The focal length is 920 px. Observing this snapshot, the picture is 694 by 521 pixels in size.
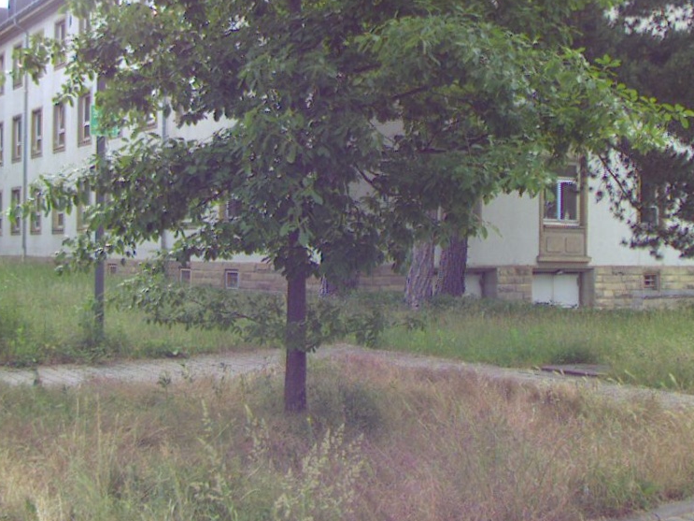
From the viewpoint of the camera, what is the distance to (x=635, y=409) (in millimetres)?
7301

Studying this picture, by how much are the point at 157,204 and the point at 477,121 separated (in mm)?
2601

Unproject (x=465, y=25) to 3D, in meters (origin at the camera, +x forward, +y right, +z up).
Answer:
(6.90, 0.86, 1.67)

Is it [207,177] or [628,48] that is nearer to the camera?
[207,177]

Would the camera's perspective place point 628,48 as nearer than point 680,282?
Yes

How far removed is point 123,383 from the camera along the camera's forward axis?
885 cm

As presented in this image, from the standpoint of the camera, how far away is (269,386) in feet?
26.8

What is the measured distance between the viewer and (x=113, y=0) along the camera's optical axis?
6236mm

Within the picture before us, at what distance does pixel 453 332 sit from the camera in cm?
1306

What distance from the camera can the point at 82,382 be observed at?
8.60 metres

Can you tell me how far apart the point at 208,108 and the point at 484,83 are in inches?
84.7

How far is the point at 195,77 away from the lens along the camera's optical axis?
700 centimetres

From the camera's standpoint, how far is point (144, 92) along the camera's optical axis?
27.4 ft

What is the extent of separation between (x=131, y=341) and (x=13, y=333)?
1648 millimetres

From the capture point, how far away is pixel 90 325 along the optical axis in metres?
11.6

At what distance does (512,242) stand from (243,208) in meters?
22.0

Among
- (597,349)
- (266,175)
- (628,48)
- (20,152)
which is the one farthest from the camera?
(20,152)

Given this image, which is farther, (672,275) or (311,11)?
(672,275)

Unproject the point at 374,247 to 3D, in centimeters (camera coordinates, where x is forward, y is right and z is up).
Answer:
(762, 20, 10)

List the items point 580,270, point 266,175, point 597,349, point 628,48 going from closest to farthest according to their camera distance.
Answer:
point 266,175 < point 597,349 < point 628,48 < point 580,270

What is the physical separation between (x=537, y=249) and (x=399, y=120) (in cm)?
2011

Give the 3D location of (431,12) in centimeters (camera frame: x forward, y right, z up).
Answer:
(662, 58, 170)

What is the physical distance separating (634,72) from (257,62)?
35.2ft
